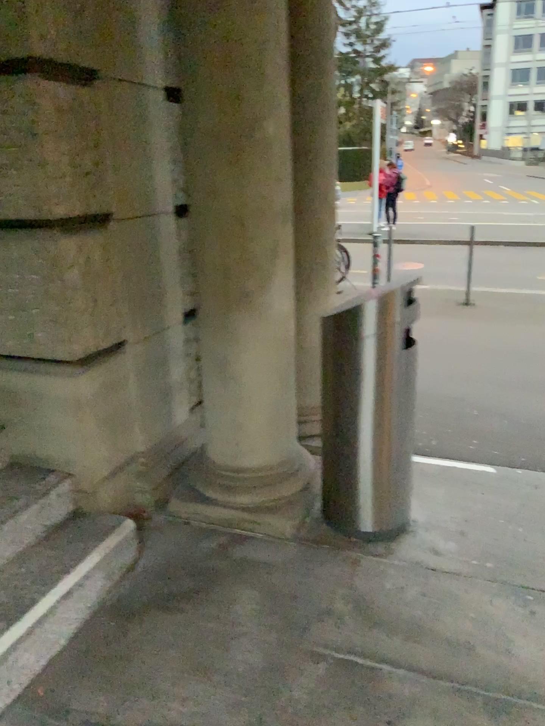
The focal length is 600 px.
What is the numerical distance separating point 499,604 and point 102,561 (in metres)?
1.37

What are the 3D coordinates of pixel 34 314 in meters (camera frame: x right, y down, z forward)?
(-0.88, -0.15, 2.24)

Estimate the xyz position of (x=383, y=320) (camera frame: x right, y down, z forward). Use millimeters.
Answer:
(403, -125, 2170)

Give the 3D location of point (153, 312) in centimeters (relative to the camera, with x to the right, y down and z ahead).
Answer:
(-52, -19, 263)

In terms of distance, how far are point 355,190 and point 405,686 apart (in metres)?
2.14

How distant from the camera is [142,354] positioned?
2.59m

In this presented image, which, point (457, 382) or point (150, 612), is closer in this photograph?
point (150, 612)

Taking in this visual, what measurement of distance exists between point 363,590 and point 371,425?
1.92 ft

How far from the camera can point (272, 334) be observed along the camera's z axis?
2.36 meters

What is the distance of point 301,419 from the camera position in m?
2.58

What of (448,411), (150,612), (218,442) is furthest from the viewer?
(448,411)

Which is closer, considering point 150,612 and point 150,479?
point 150,612

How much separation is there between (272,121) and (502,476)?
1969 mm

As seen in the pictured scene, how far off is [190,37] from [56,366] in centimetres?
131

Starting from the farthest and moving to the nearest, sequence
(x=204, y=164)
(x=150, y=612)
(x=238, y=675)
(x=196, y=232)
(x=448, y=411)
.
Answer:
1. (x=448, y=411)
2. (x=196, y=232)
3. (x=204, y=164)
4. (x=150, y=612)
5. (x=238, y=675)

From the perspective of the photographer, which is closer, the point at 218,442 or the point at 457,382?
the point at 218,442

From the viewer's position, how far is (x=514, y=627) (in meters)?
1.94

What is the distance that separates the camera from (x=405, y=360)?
2.28m

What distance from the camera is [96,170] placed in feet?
7.13

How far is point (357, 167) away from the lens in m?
2.93

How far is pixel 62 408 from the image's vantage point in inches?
92.3

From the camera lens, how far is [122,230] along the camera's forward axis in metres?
2.36

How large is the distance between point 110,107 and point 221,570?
1762mm
